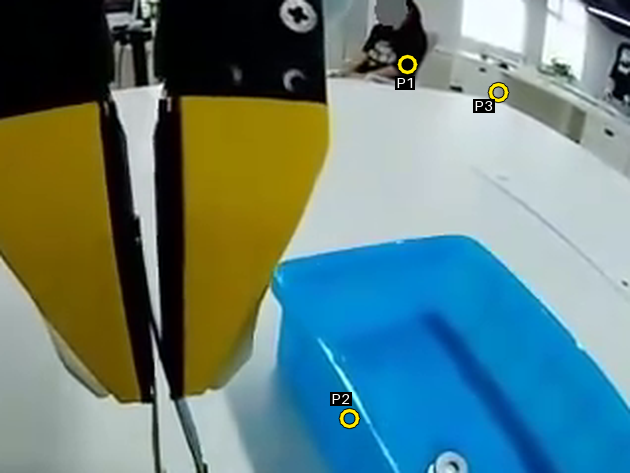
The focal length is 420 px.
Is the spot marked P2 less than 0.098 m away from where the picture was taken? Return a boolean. false
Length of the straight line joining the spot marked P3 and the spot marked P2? about 3.249 m
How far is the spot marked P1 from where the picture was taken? about 2.189 m
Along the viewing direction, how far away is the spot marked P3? about 2.814 m
